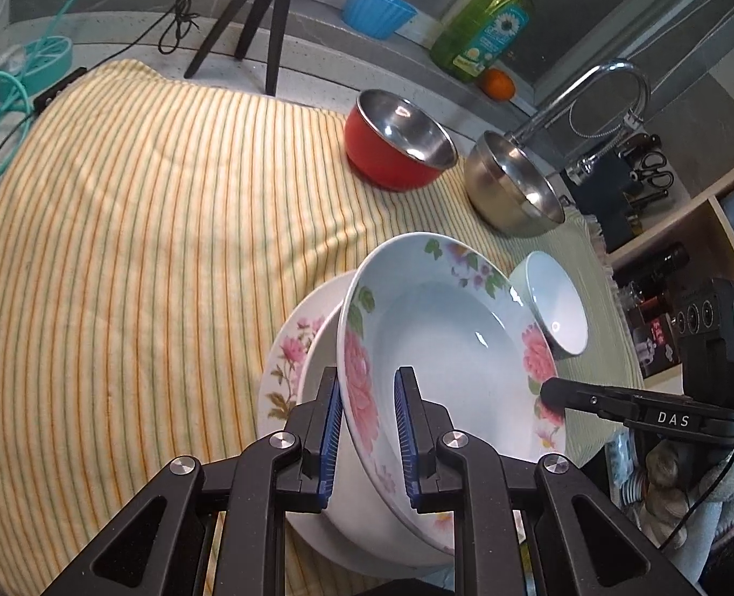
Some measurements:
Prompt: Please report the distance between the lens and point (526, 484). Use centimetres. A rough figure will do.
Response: 7

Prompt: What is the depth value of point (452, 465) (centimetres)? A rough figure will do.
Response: 7

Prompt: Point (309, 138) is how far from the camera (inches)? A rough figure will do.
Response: 11

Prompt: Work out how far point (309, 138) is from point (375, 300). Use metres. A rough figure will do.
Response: 0.20

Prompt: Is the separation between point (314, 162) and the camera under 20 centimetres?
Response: no

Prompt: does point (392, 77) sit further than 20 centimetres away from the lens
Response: yes

